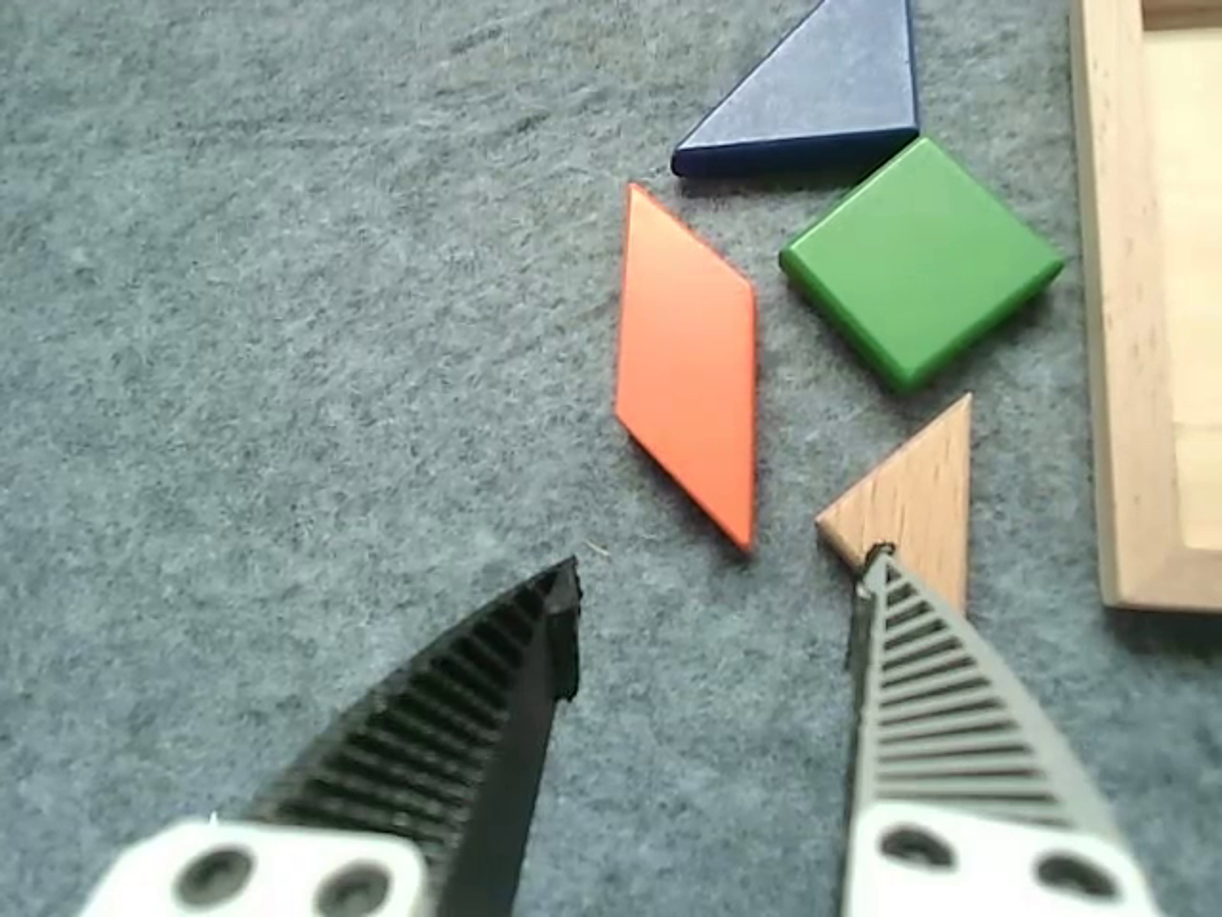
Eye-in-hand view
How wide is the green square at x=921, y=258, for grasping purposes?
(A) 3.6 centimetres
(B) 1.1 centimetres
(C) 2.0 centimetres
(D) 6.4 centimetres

(A) 3.6 centimetres

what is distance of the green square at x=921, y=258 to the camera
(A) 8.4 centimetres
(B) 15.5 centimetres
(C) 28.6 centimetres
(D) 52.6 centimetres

(B) 15.5 centimetres

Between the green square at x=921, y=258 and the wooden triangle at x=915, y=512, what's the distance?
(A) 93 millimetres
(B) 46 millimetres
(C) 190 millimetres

(B) 46 millimetres

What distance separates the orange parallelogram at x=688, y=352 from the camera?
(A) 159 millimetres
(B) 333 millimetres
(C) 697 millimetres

(A) 159 millimetres

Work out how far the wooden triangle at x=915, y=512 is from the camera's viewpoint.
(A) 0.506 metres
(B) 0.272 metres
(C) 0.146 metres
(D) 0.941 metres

(C) 0.146 metres

